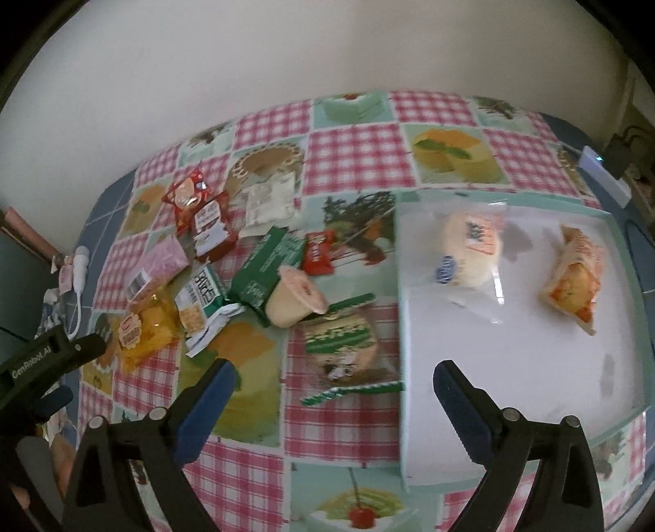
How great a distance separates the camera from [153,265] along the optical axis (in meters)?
0.224

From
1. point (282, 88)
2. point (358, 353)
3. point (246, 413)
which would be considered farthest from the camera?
point (282, 88)

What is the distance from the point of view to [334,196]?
9.86 inches

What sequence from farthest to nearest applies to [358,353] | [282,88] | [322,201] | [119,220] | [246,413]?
[119,220] > [282,88] > [322,201] > [246,413] > [358,353]

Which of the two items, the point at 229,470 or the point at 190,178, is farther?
the point at 190,178

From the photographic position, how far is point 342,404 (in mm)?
171

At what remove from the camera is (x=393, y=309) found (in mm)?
193

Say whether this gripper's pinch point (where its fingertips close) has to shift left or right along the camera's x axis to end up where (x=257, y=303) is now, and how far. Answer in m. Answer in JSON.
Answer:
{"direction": "left", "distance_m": 0.058}

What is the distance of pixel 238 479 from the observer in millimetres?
155

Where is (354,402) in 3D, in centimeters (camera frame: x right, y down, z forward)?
(1.7, 8.3, 17.1)

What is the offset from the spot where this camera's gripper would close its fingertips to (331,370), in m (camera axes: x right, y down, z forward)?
(-0.001, 0.015, 0.021)

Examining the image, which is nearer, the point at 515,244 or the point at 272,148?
the point at 515,244

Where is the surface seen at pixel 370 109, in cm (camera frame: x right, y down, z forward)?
(5.5, -25.6, 29.2)

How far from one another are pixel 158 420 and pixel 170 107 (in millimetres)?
554

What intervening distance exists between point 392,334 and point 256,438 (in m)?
0.137

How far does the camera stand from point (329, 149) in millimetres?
283

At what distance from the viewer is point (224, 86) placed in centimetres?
31.2

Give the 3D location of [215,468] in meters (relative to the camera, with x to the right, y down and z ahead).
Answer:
(-0.101, 0.157, 0.161)

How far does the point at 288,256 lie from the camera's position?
7.89 inches

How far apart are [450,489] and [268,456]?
142 millimetres

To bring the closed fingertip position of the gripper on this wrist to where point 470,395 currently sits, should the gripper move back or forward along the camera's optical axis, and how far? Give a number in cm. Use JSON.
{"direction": "back", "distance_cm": 5.5}

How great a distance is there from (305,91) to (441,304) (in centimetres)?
40.2

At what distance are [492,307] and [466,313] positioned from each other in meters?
0.025

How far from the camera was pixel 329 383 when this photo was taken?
0.148 m

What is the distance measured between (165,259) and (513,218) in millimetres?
367

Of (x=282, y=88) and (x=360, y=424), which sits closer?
(x=360, y=424)

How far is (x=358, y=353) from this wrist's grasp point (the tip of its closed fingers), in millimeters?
30
